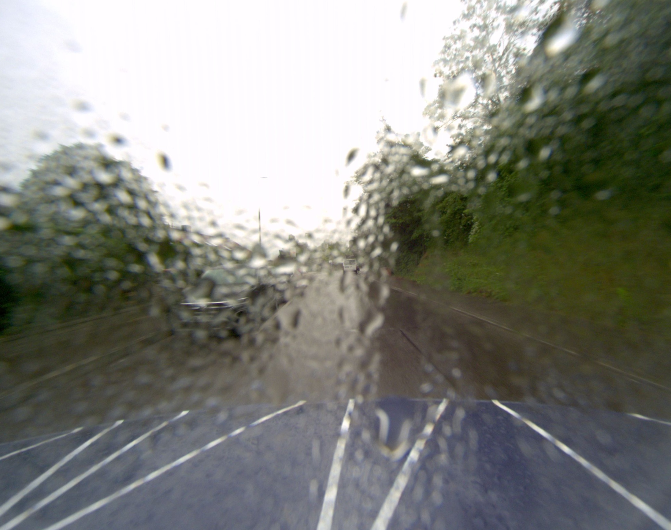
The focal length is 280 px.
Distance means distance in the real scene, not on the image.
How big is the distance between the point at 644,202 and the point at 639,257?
117cm

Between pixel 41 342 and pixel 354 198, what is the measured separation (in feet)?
66.5

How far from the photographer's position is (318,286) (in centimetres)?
1930

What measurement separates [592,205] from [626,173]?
1.15m

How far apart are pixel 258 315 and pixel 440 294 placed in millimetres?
7924

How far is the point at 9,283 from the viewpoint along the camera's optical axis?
4.79m

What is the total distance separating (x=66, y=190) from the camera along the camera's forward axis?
263 inches

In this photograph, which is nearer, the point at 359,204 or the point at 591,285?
the point at 591,285

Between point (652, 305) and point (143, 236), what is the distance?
10.8 meters

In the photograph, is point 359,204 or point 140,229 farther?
point 359,204

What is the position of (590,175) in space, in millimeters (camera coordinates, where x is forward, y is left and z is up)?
(5751, -5678, 1975)

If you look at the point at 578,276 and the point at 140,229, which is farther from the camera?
the point at 140,229

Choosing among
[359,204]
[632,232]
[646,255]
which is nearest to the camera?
[646,255]

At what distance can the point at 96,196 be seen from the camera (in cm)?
691

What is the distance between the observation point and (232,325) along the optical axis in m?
5.70

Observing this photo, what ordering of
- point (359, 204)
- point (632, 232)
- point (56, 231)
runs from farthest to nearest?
point (359, 204) → point (56, 231) → point (632, 232)

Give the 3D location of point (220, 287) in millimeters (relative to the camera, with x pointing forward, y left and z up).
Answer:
(8007, 3147, -612)

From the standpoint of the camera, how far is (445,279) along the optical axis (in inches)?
476

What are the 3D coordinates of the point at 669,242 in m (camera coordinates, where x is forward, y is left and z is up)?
(4.33, -5.68, 0.38)

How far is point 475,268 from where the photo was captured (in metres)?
10.5

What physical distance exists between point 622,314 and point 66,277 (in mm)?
10246

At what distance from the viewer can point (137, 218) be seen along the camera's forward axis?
24.3ft

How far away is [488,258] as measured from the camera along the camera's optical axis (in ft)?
32.4
